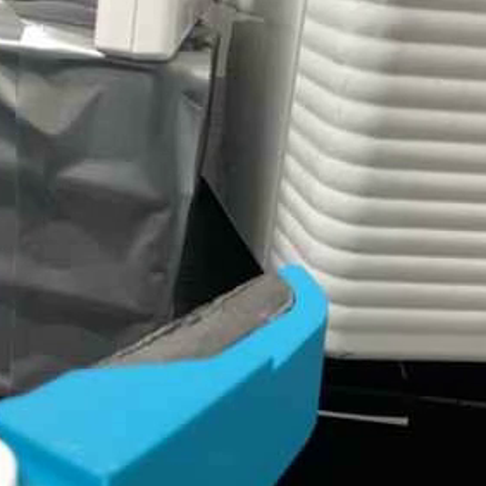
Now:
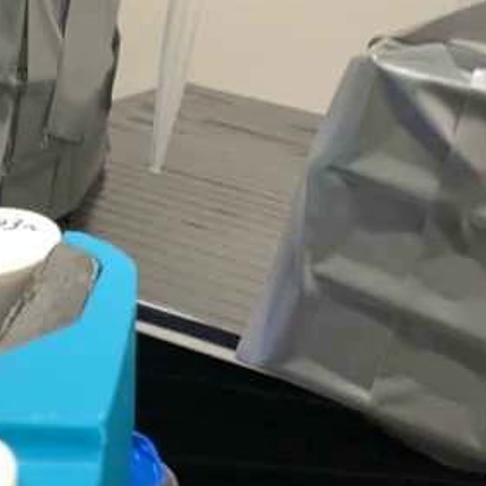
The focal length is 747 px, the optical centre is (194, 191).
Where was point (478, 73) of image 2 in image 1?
[29, 29]
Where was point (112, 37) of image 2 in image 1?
out of view
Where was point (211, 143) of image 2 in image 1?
out of view
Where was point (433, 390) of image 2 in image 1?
[68, 360]
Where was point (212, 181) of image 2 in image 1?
out of view
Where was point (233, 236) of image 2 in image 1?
out of view
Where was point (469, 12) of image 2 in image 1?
out of view
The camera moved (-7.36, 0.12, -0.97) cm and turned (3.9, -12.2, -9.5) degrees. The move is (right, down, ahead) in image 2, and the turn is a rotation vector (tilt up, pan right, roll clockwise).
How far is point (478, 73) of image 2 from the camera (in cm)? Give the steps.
Match in image 1: (29, 29)
Lens distortion: small
Corrected for the turn = (29, 29) rotated by (-3.9, 12.2, 9.5) degrees = (215, 73)
Shift in x = 215 - 478 = -263 px
Pixels from centre = 215 - 194 = 21 px
Depth = (focal length * move right - pixels from centre * move ahead) / shift = (747 * (-7.36) - 21 * (-0.97)) / (-263) = (-5497.92 - (-20.37)) / (-263) = -5477.55 / (-263) = 20.8 cm
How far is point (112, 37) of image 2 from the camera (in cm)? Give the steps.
Match in image 1: out of view, so can't triangulate
Depth by eye ≈ 36.0 cm
